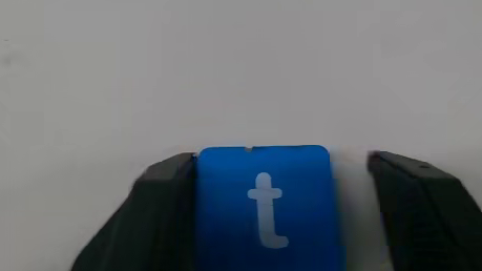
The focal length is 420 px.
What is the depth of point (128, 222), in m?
0.069
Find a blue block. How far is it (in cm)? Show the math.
Position in the image: (268, 217)
Edge pixels: (197, 218), (337, 215)
Span in pixels = √((337 - 197)² + (218 - 215)²) = 140 px
True span ≈ 3.1 cm
Distance = focal length · true span / span in pixels = 420 · 3.1 / 140 = 9.3 cm
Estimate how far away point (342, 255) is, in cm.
8.8
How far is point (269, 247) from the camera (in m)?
0.088
